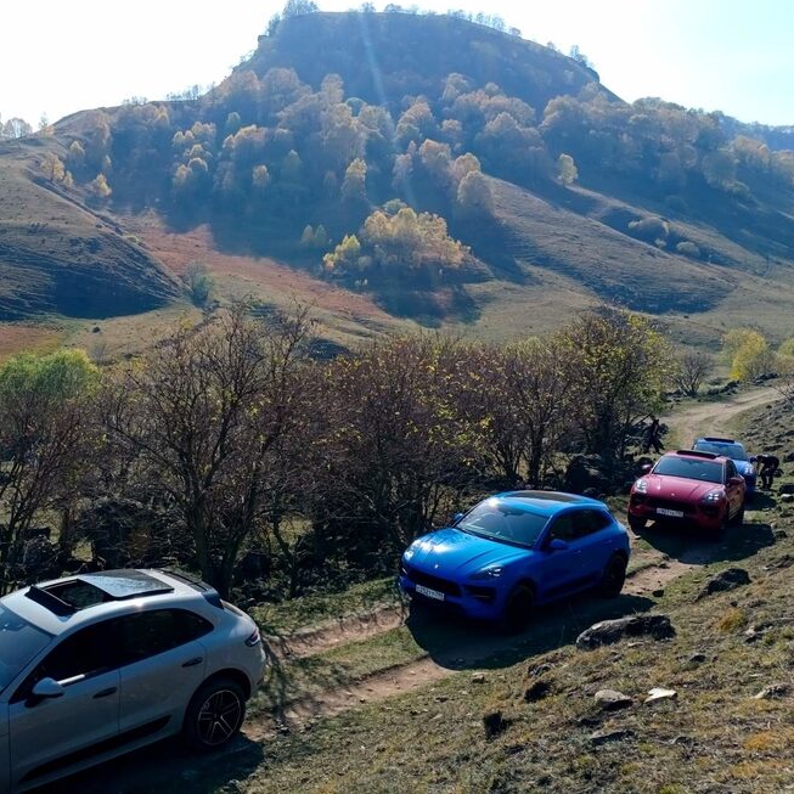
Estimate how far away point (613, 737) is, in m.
5.65
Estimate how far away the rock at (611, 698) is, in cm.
621.3
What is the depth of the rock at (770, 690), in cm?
583.2
